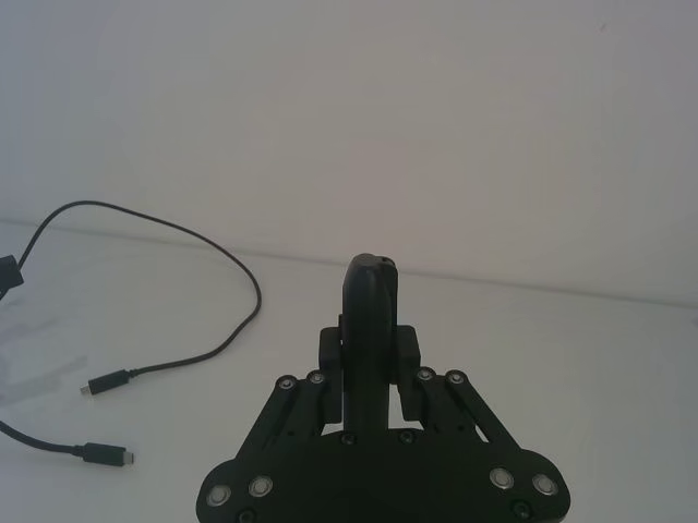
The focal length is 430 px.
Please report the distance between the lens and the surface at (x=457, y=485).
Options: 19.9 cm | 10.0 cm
10.0 cm
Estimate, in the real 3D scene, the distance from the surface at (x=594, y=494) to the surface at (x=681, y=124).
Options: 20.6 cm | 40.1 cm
40.1 cm
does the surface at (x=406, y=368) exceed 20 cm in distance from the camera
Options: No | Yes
No
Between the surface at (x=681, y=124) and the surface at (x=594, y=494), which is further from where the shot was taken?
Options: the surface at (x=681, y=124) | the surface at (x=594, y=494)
the surface at (x=681, y=124)
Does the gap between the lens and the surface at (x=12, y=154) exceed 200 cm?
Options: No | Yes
No
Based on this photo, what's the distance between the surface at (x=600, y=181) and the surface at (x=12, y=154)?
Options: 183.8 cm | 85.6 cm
85.6 cm
